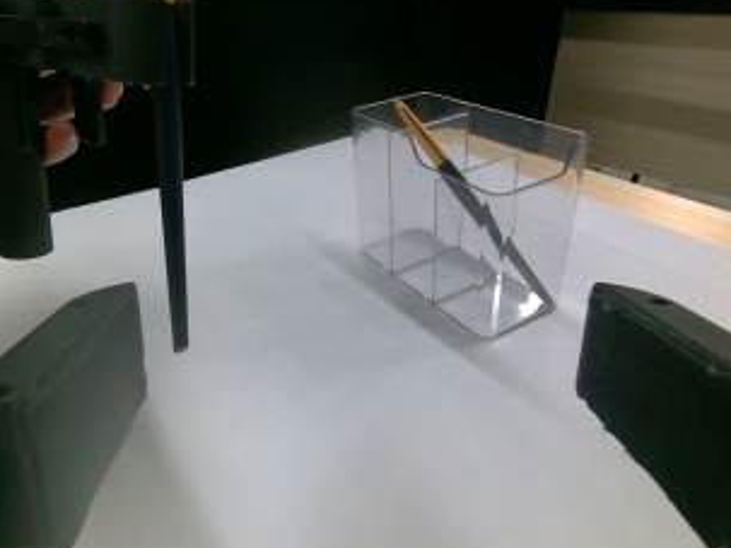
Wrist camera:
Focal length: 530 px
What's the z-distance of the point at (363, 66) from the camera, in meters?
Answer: Roughly 1.005 meters.
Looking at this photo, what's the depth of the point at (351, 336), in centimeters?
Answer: Roughly 29.3 centimeters.
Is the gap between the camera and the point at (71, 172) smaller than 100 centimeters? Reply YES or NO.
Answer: YES.
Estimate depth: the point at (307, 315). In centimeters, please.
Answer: Roughly 31.0 centimeters.
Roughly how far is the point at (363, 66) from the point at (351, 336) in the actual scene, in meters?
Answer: Roughly 0.833 meters.
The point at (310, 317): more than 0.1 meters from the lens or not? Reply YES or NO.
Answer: YES.
